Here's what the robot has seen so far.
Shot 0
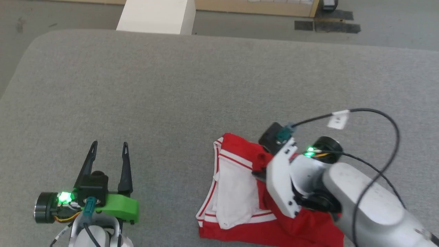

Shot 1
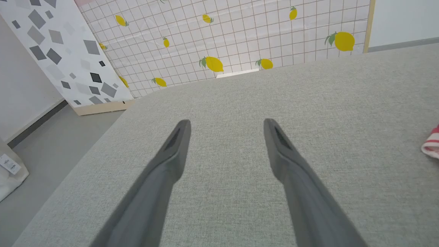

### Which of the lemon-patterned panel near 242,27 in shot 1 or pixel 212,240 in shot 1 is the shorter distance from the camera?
pixel 212,240 in shot 1

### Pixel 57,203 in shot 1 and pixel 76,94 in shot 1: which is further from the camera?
pixel 76,94 in shot 1

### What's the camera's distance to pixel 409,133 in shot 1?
approximately 19.1 centimetres

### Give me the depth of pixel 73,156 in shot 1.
approximately 105.3 centimetres

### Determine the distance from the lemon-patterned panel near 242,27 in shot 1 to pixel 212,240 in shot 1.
approximately 84.2 centimetres

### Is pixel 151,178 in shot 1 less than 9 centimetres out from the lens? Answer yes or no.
yes

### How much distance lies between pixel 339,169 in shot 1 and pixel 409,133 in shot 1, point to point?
approximately 9.0 centimetres

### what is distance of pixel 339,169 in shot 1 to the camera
approximately 18.6 centimetres

